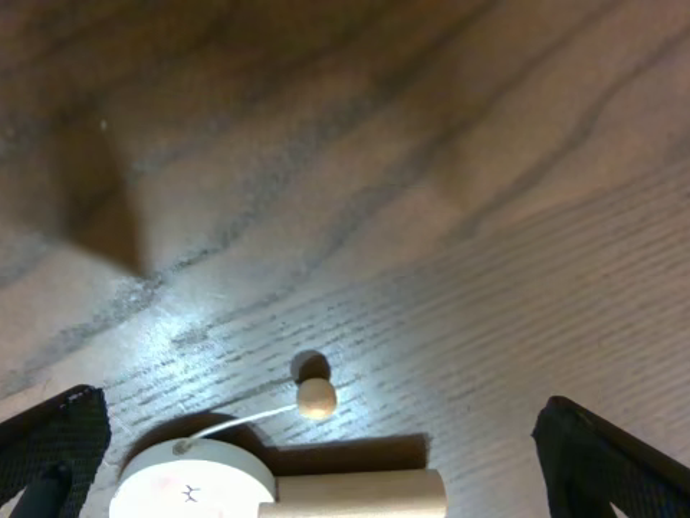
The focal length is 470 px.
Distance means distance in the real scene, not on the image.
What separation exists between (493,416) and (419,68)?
11.5 cm

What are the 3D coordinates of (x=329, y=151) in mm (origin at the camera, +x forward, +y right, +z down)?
(117, -4, -27)

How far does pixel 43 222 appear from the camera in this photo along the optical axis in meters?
0.109

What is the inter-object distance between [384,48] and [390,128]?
0.062 ft

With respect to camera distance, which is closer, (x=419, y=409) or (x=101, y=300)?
(x=101, y=300)

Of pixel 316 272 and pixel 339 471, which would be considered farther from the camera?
pixel 339 471

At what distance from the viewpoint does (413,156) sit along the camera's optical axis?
122 mm

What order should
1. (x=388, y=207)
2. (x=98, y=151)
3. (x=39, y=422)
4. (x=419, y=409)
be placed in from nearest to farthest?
1. (x=39, y=422)
2. (x=98, y=151)
3. (x=388, y=207)
4. (x=419, y=409)

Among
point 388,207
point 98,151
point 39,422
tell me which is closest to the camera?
point 39,422

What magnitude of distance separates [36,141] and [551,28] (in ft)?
0.413

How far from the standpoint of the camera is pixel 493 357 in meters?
0.152

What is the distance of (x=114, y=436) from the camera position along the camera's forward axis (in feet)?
0.444

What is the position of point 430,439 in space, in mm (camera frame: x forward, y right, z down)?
(160, 29, 61)

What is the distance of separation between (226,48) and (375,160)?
0.146 feet

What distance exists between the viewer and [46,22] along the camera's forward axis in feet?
0.309

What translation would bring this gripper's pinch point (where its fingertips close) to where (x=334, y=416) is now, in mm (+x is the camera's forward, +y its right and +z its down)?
(53, 2, 15)

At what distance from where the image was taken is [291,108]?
0.111 m

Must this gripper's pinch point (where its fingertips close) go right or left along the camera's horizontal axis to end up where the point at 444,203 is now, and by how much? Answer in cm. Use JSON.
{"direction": "right", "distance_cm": 3.3}

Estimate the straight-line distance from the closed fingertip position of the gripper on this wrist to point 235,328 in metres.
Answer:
0.046

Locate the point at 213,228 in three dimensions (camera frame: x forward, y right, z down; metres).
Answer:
(0.118, -0.034, -0.008)

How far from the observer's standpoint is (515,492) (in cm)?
17.8

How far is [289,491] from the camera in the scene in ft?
0.473

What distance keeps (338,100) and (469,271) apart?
6.2 cm

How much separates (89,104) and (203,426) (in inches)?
3.76

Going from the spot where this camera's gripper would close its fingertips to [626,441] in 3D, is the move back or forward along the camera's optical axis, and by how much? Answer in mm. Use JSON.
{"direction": "back", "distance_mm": 18}

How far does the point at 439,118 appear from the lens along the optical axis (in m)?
0.119

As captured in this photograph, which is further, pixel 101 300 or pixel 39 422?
pixel 101 300
